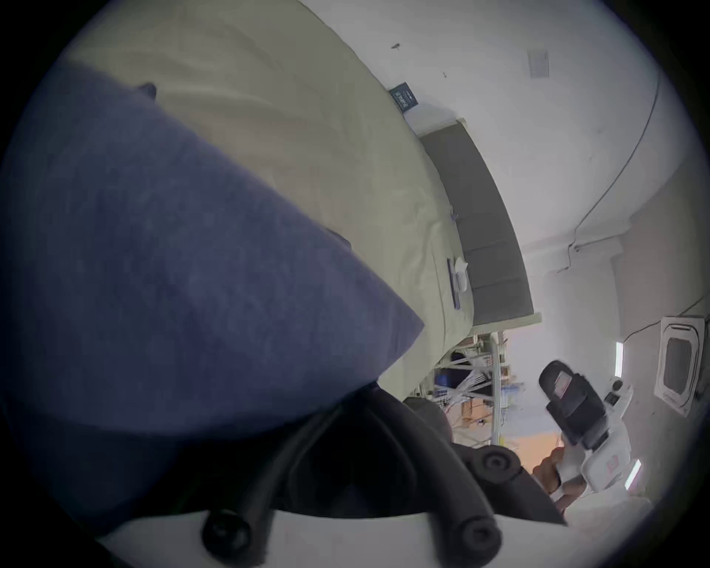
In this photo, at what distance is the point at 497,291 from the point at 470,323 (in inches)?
7.41

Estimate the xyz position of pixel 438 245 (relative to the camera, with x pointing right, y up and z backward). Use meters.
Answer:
(0.213, 0.100, -0.506)

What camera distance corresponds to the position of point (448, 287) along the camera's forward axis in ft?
1.707

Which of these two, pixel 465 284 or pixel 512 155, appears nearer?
pixel 465 284

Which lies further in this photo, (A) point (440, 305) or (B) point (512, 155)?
(B) point (512, 155)

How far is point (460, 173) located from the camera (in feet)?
2.915

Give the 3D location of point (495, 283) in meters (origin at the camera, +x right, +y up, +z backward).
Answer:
(0.598, 0.008, -0.770)

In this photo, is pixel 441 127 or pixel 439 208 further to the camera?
pixel 441 127

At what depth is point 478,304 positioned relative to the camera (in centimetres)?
80.0

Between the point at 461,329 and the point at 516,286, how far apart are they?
1.300 ft

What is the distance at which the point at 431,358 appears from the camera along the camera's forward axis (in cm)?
32.3

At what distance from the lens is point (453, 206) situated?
89.1cm

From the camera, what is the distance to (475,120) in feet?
3.085

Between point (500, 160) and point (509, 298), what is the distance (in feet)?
4.357

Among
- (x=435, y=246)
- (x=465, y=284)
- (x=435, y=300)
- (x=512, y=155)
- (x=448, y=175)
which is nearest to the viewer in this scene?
(x=435, y=300)

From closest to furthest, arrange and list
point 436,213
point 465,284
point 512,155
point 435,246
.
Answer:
point 435,246, point 436,213, point 465,284, point 512,155

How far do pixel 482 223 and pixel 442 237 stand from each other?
0.407 metres

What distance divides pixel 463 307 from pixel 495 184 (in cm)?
69.4

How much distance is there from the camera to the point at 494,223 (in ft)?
2.575

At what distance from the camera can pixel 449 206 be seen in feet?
2.798

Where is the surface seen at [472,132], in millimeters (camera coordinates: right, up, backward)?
(804, 1050, -1042)

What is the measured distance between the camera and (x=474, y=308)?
807 mm

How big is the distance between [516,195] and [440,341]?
228.3 centimetres
